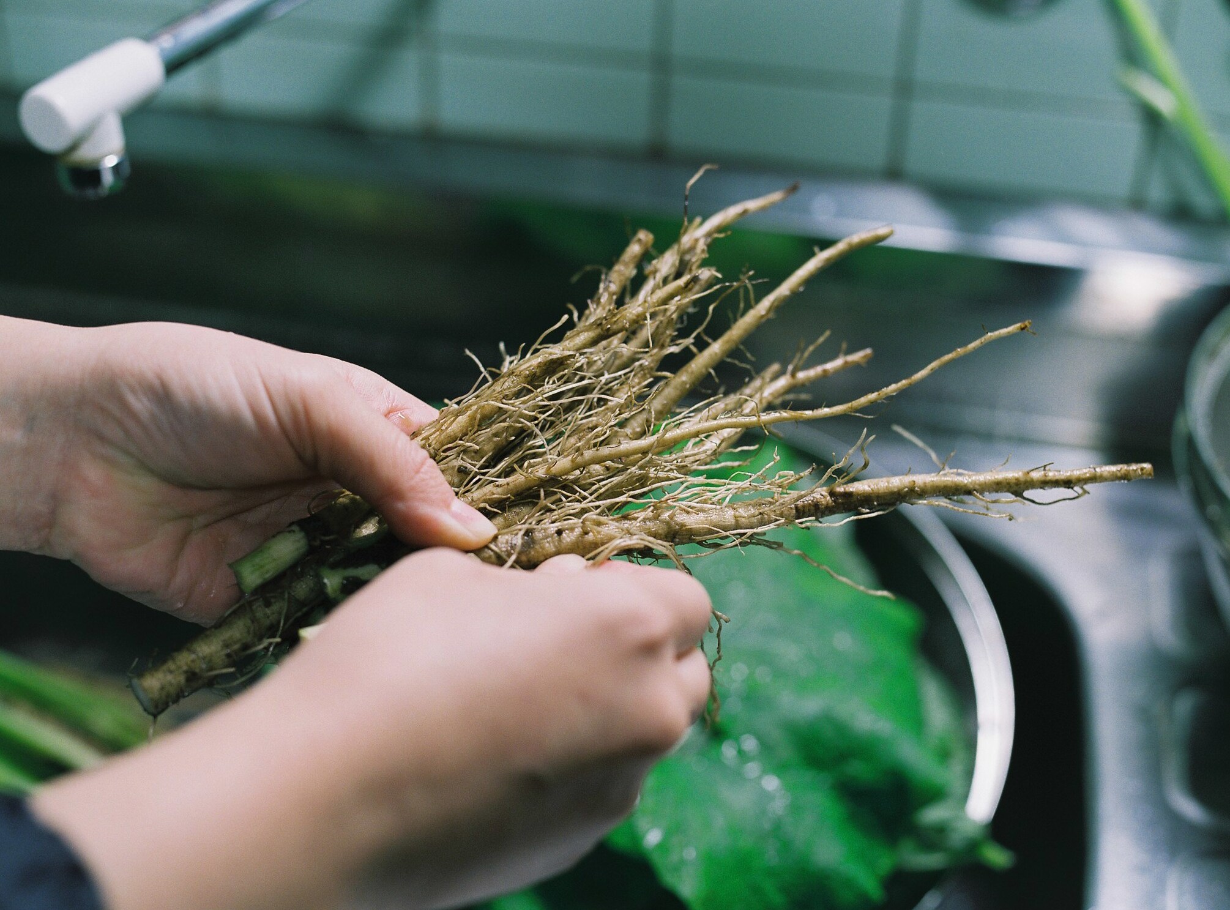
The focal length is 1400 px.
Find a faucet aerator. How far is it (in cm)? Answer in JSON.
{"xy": [93, 177], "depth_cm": 51.0}
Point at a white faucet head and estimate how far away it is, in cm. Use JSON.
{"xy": [92, 113], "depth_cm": 47.1}
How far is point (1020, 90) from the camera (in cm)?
72.3
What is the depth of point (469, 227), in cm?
75.4
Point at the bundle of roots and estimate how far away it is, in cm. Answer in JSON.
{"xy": [605, 455], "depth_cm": 47.3}
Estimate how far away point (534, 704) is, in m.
0.352
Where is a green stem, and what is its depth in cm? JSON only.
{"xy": [271, 559], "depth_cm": 45.3}
